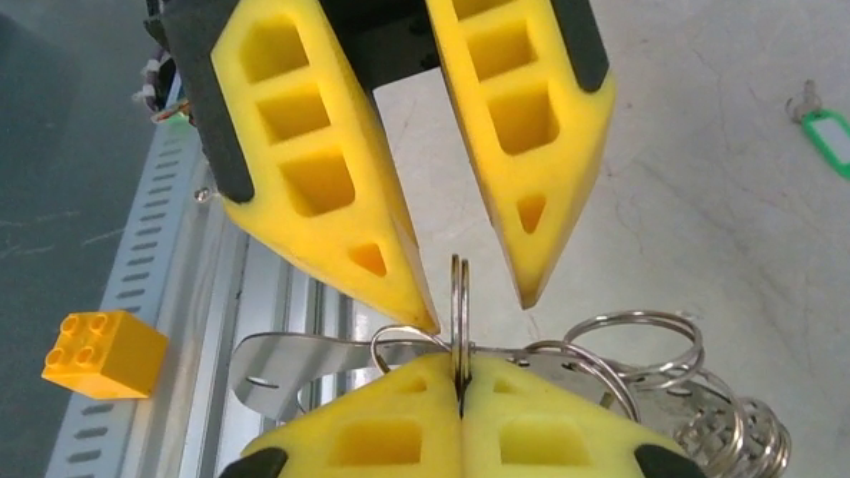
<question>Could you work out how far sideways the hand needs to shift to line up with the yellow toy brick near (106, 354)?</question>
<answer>16.3cm left</answer>
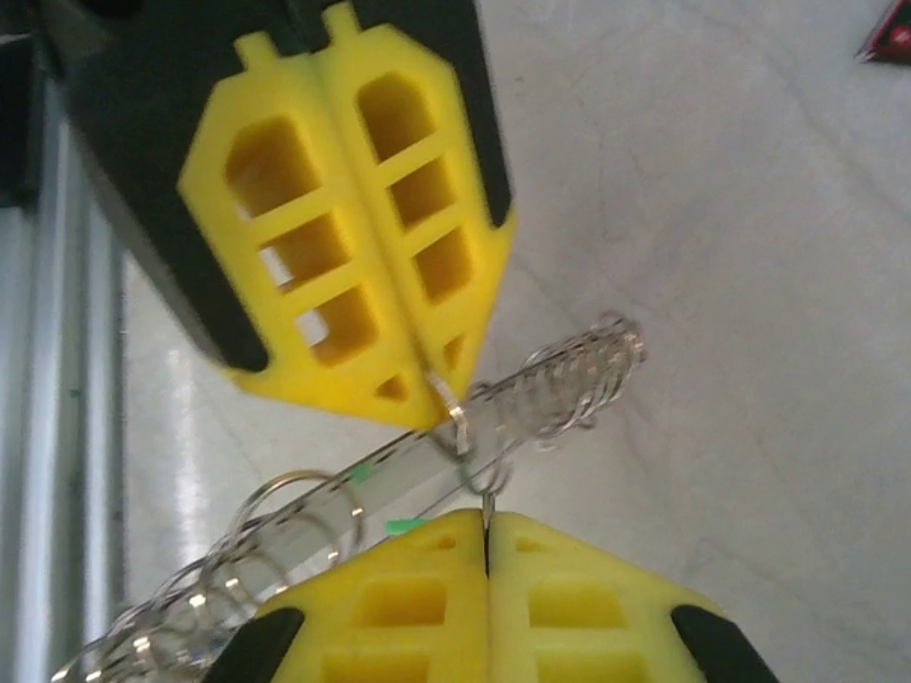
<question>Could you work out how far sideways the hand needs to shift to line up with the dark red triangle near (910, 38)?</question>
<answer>24.5cm right</answer>
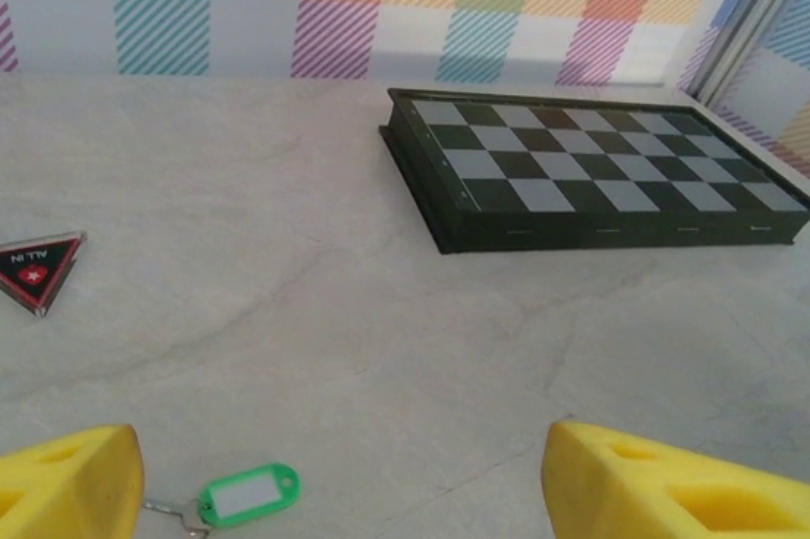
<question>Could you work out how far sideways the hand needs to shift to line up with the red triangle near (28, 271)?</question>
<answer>18.4cm left</answer>
